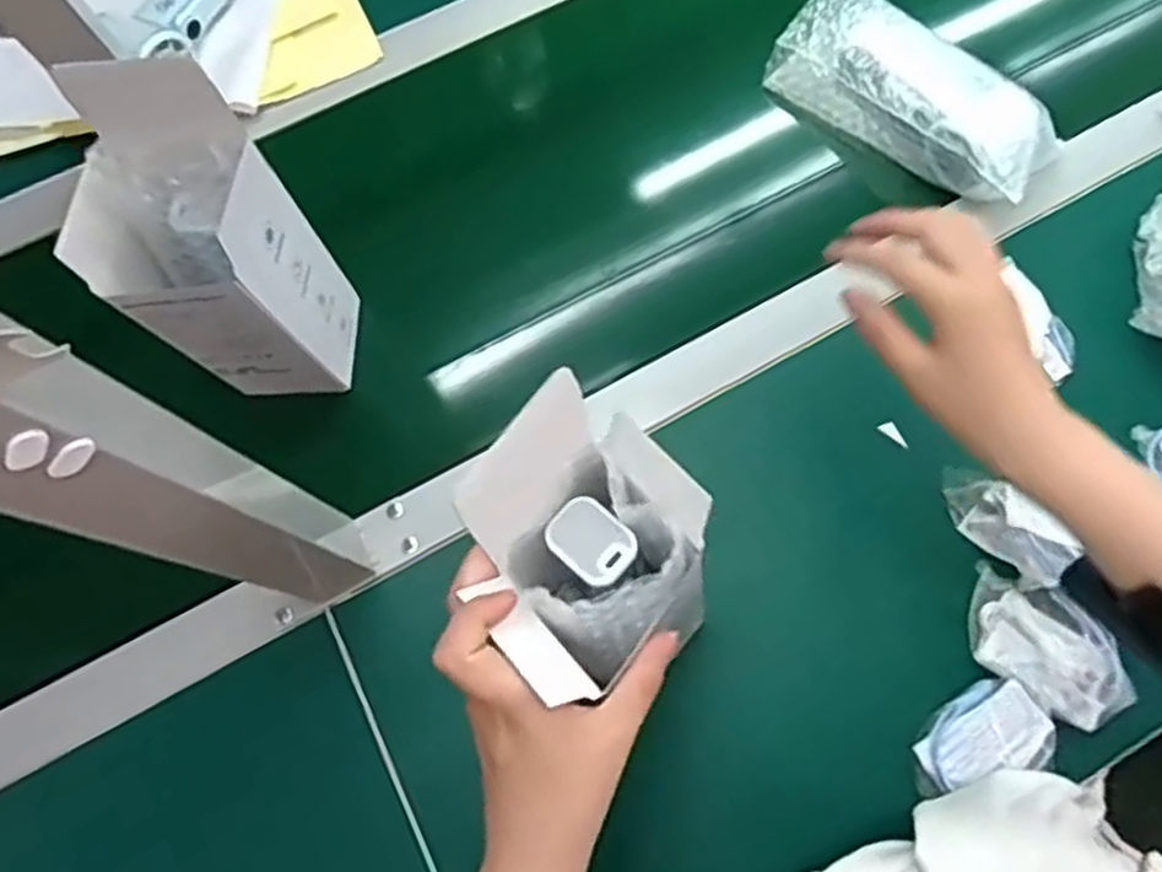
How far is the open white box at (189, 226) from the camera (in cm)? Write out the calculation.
Edges: (64, 66), (289, 395)
Actual span ≈ 22.6 cm
Span in the image = √((289 − 64)² + (395 − 66)²) = 399 px
Focal length ≈ 890 px
Distance from the camera = focal length × actual span ÷ span in the image = 890 × 22.6 ÷ 399 = 50.4 cm
